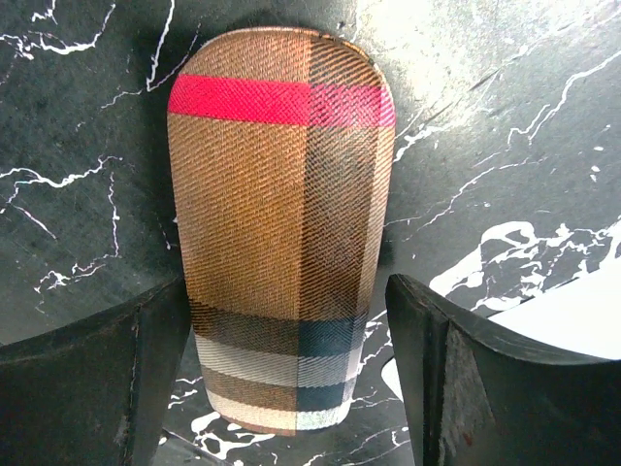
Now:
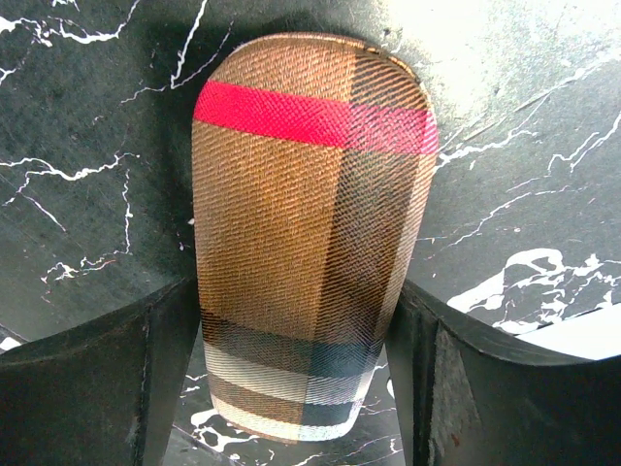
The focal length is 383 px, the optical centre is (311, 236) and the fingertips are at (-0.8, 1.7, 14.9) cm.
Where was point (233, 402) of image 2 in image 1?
[228, 395]
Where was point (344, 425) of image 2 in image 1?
[340, 409]
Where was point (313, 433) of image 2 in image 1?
[310, 420]
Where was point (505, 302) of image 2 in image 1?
[485, 279]
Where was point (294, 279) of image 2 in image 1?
[274, 257]
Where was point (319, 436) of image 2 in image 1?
[316, 423]
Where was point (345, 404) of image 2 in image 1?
[337, 385]
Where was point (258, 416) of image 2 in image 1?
[254, 406]
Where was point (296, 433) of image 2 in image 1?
[293, 421]
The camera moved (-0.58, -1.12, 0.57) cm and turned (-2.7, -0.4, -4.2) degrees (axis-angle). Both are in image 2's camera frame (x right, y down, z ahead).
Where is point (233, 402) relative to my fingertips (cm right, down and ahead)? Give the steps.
Match in image 1: (228, 395)
Lens distortion: small
Corrected for the turn = (228, 395) rotated by (2.7, 0.4, 4.2) degrees = (222, 368)
Disparity in y = 368 - 402 = -34 px
Pixels from centre = 368 - 236 = 132 px
Depth = (focal length × move down - pixels from centre × move ahead) / disparity = (383 × (-1.12) - 132 × 0.57) / (-34) = (-428.96 - 75.24) / (-34) = -504.2 / (-34) = 14.8 cm
Right of the camera = (x - centre x) × depth / focal length = (233 - 311) × 14.8 / 383 = -3.0 cm
Down from the camera = (y - centre y) × depth / focal length = (402 - 236) × 14.8 / 383 = 6.4 cm
From the fingertips = (right, down, depth) - fingertips = (-3.0, 6.4, 14.8) - (-0.8, 1.7, 14.9) = (-2.2, 4.7, -0.1) cm
Between the fingers? no
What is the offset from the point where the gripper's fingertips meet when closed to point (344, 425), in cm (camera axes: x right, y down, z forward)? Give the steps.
Match in image 1: (340, 409)
Lens distortion: small
Corrected for the turn = (340, 409) rotated by (2.7, 0.4, 4.2) degrees = (330, 389)
Disparity in y = 389 - 425 = -36 px
Pixels from centre = 389 - 236 = 153 px
Depth = (focal length × move down - pixels from centre × move ahead) / disparity = (383 × (-1.12) - 153 × 0.57) / (-36) = (-428.96 - 87.21) / (-36) = -516.17 / (-36) = 14.3 cm
Right of the camera = (x - centre x) × depth / focal length = (344 - 311) × 14.3 / 383 = 1.2 cm
Down from the camera = (y - centre y) × depth / focal length = (425 - 236) × 14.3 / 383 = 7.1 cm
From the fingertips = (right, down, depth) - fingertips = (1.2, 7.1, 14.3) - (-0.8, 1.7, 14.9) = (2.0, 5.4, -0.6) cm
Between the fingers? no
